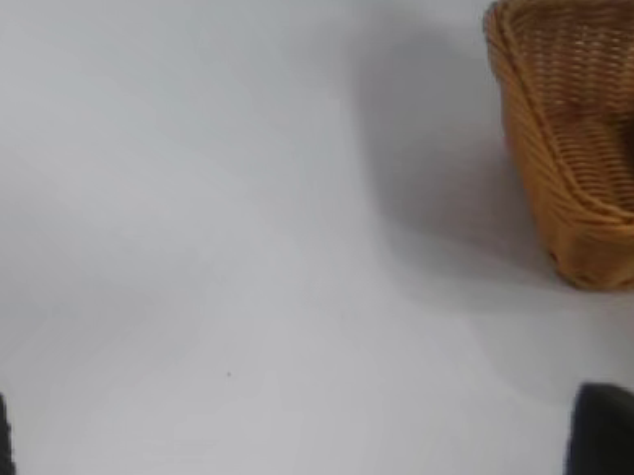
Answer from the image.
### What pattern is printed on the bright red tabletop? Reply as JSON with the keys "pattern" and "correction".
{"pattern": null, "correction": "The surface is plain white or pale grey, not bright red, and has no printed pattern."}

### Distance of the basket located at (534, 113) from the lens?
Around 438 mm.

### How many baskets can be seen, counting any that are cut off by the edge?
One

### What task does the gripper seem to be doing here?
Unclear; nothing is visibly being handled

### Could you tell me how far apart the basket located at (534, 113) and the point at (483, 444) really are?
Around 170 mm.

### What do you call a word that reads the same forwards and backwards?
A palindrome

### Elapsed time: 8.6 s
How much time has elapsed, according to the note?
The elapsed time is 8.6 s.

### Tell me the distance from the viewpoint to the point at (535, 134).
Around 430 mm.

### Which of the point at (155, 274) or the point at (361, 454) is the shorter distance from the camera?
The point at (361, 454).

